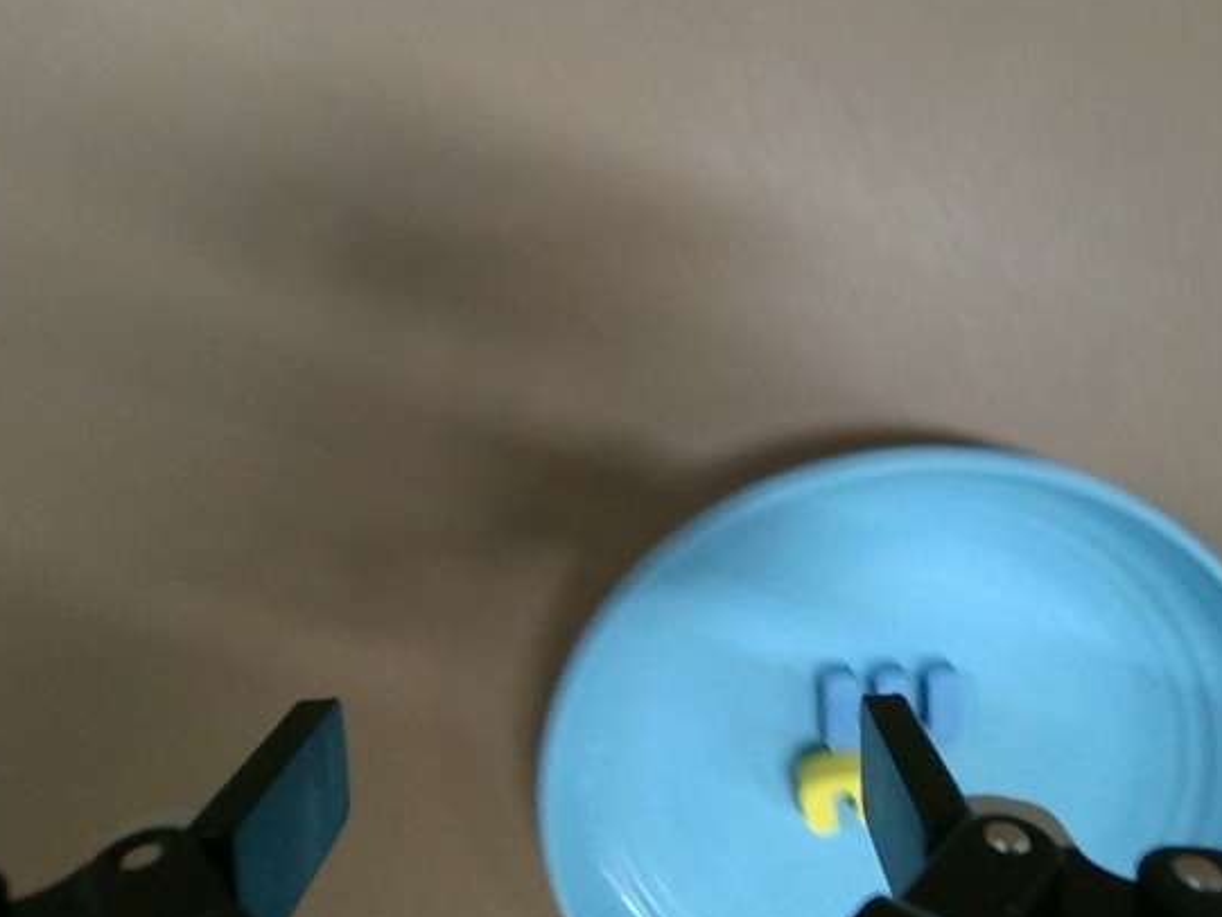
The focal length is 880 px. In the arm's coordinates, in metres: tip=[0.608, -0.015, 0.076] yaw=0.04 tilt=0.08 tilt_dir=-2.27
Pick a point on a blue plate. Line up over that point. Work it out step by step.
Blue plate: pixel (1132, 701)
Going straight down, the gripper lands at: (627, 594)
Error right in the image ~ 0.136 m
Error up in the image ~ -0.038 m
Image right, in the arm's axes = (cos(yaw), sin(yaw)) = (cos(0.04), sin(0.04)) = (0.999, 0.040)
Image up, in the arm's axes = (-sin(yaw), cos(yaw)) = (-0.040, 0.999)
Move = error right * image right + error up * image up = 0.136 * (0.999, 0.040) + (-0.038) * (-0.040, 0.999) = (0.137, -0.033) m
New position = tip + move = (0.608, -0.015) + (0.137, -0.033) = (0.745, -0.048) m
Distance to move = sqrt(0.137**2 + (-0.033)**2) = 0.141 m
Lined up already (within 0.02 m)? 0.141 >= 0.02, so no
